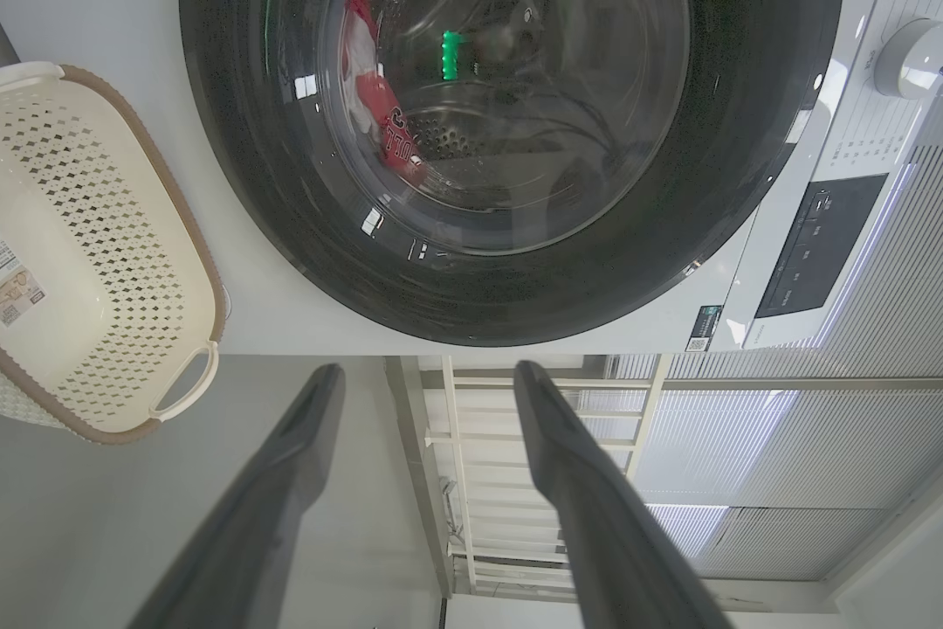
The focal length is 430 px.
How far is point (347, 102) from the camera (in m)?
0.400
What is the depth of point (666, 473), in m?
1.642
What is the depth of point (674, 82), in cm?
32.7
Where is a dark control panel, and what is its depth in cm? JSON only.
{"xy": [822, 245], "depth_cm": 38.7}
